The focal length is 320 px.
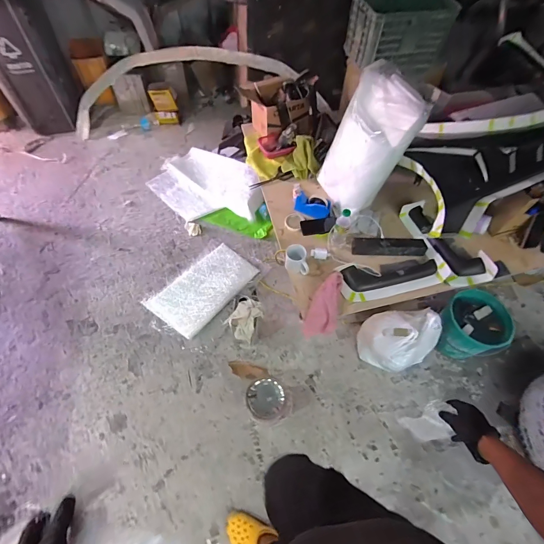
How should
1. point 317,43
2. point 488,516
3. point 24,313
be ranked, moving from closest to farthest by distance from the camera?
point 488,516
point 24,313
point 317,43

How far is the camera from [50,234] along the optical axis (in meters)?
1.836

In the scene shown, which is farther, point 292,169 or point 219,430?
point 292,169

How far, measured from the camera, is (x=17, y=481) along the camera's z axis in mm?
1247

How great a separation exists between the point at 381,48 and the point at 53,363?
246.2 cm

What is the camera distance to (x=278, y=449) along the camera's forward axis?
1329mm

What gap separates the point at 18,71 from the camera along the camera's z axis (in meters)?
1.880

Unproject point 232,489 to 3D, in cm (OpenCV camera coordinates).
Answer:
(-15.6, 85.7, 127.7)

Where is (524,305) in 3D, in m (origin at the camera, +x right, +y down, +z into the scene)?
(1.406, 0.187, 1.810)

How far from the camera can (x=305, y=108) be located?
65.03 inches

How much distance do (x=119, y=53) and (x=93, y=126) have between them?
1.732 feet

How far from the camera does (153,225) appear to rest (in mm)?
1902

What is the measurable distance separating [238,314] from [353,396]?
65.0cm

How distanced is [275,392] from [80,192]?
170.3cm

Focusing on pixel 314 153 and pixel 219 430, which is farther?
pixel 314 153

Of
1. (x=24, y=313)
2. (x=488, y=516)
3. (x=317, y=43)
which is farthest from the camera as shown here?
(x=317, y=43)

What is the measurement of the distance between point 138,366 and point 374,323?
3.537 ft

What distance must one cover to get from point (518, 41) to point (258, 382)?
2.579 m

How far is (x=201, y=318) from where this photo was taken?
159.5cm

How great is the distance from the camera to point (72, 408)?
4.548 feet

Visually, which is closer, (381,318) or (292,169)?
(381,318)

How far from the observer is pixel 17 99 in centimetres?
201.3

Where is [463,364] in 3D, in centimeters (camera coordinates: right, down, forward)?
(92.8, 44.6, 157.1)
